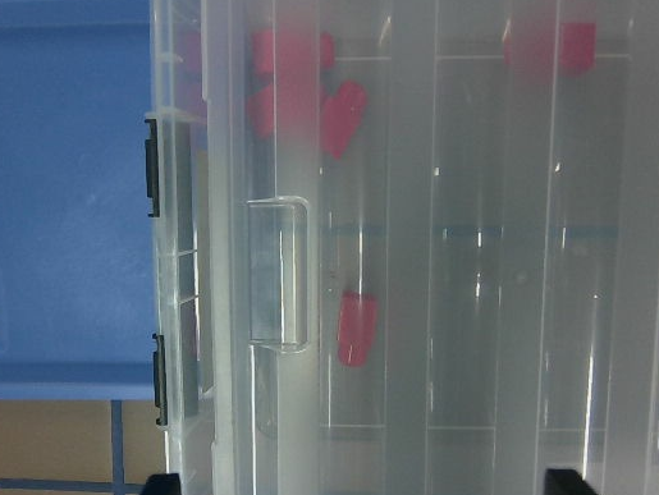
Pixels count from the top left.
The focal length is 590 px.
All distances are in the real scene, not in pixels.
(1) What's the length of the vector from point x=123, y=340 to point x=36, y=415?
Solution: about 0.106 m
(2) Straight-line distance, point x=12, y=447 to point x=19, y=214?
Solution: about 0.206 m
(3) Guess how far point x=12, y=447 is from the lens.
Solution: about 0.509 m
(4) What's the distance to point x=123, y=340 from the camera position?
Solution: about 0.494 m
